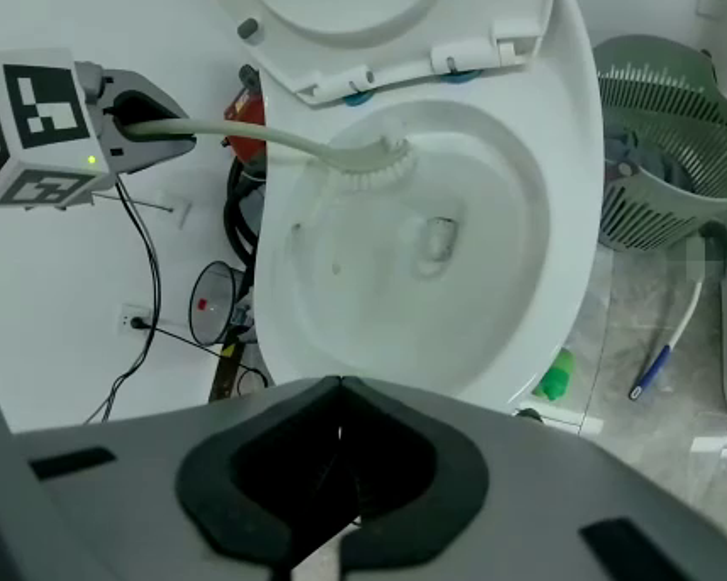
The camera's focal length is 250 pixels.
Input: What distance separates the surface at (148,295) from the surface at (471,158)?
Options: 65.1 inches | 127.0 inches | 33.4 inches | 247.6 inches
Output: 33.4 inches
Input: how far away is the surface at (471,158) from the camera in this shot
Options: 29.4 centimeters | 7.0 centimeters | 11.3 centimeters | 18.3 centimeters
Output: 29.4 centimeters
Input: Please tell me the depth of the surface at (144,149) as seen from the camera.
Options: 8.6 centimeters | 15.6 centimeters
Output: 15.6 centimeters
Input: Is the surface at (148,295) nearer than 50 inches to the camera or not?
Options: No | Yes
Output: Yes
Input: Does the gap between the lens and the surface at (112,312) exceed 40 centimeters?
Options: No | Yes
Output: Yes
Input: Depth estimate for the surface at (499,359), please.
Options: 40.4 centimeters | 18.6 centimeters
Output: 18.6 centimeters
